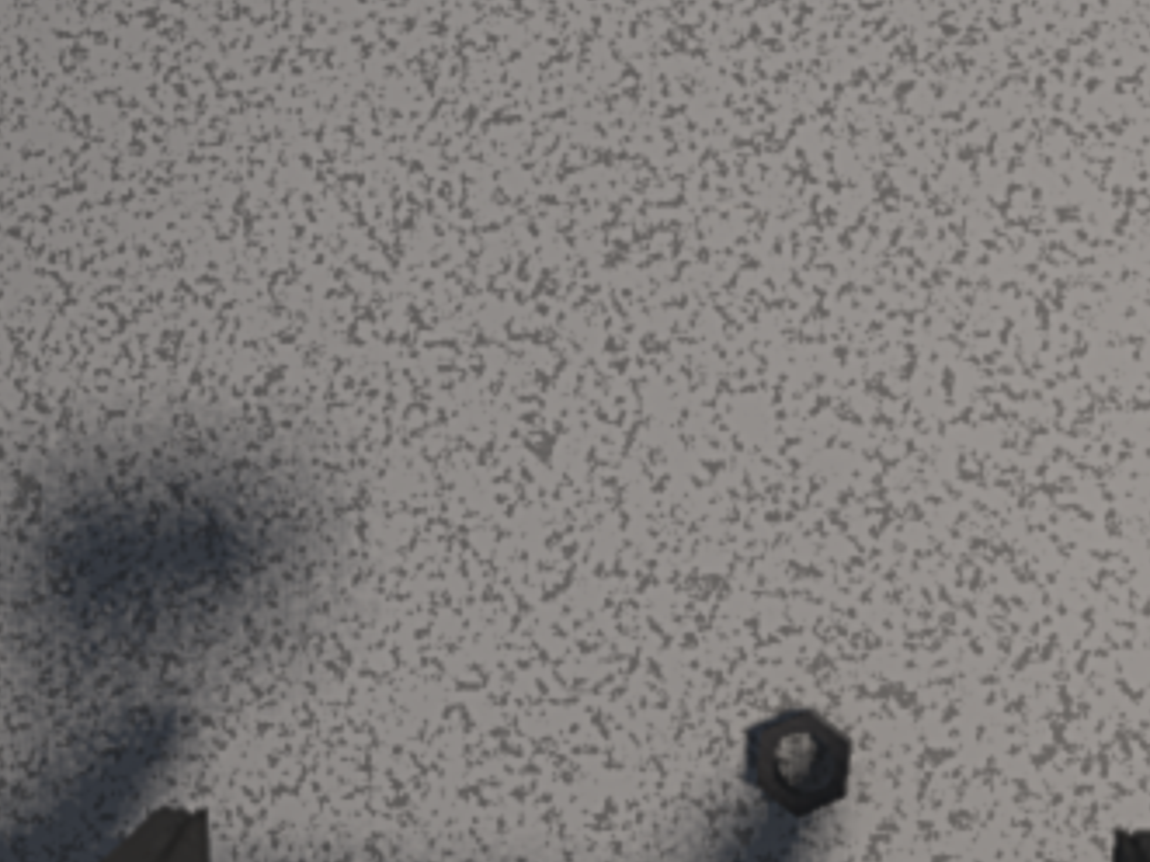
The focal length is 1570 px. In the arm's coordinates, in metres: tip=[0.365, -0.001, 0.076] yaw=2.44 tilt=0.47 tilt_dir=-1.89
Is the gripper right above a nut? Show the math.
Nut: at (783, 787)
Where the gripper would land: (772, 755)
Gap right in the image: about 0.002 m
Gap up in the image: about -0.005 m
Image right, in the arm's axes = (cos(yaw), sin(yaw)) = (cos(2.44), sin(2.44)) = (-0.764, 0.645)
Image up, in the arm's axes = (-sin(yaw), cos(yaw)) = (-0.645, -0.764)
Move = gap right * image right + gap up * image up = 0.002 * (-0.764, 0.645) + (-0.005) * (-0.645, -0.764) = (0.002, 0.005) m
New position = tip + move = (0.365, -0.001) + (0.002, 0.005) = (0.367, 0.004) m
Distance to move = sqrt(0.002^2 + 0.005^2) = 0.005 m
Lined up (within 0.02 m)? 0.005 < 0.02, so yes
